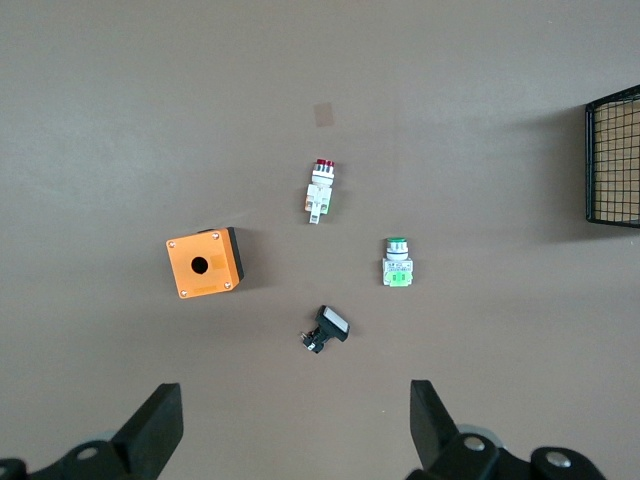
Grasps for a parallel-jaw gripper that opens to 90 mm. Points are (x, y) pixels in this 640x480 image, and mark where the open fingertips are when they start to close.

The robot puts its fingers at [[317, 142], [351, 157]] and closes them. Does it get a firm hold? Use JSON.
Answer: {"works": false, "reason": "misses"}

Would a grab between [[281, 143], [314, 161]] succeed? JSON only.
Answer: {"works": false, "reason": "misses"}

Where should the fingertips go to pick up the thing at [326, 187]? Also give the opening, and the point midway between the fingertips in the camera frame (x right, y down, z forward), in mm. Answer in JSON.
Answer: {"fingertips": [[301, 188], [338, 194]], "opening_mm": 51, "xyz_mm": [-4, -71, 524]}

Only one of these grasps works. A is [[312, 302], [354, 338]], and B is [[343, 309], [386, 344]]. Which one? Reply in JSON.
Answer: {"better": "A", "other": "misses"}

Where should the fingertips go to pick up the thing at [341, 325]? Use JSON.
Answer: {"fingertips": [[308, 310], [351, 338]]}

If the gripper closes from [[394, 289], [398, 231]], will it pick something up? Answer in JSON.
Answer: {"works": true}

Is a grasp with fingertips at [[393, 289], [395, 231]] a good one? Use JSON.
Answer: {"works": true}

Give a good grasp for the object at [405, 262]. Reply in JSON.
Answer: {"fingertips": [[375, 260], [417, 260]]}

